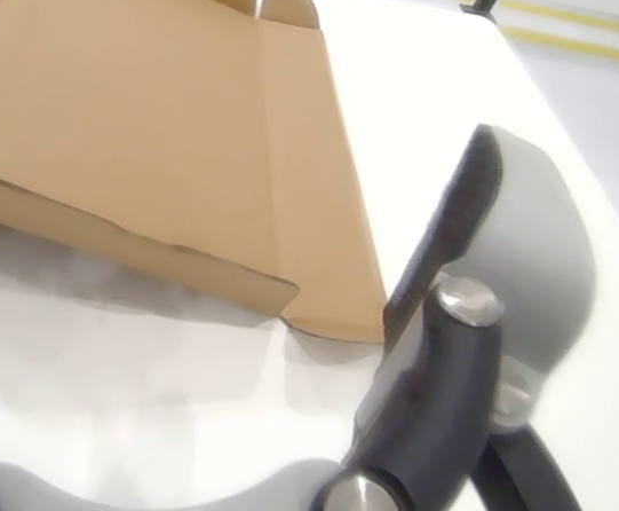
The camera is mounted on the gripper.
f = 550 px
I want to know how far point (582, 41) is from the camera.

Around 276.7 centimeters.

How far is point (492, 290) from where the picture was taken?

Point (492, 290) sits about 9.5 centimeters away.

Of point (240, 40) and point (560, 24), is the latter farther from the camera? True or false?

true

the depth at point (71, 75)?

I'd say 30.4 centimeters.

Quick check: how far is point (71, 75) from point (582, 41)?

About 298.4 centimeters.

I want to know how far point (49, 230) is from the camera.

About 23.5 centimeters from the camera.

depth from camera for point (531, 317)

Its depth is about 9.7 centimeters.

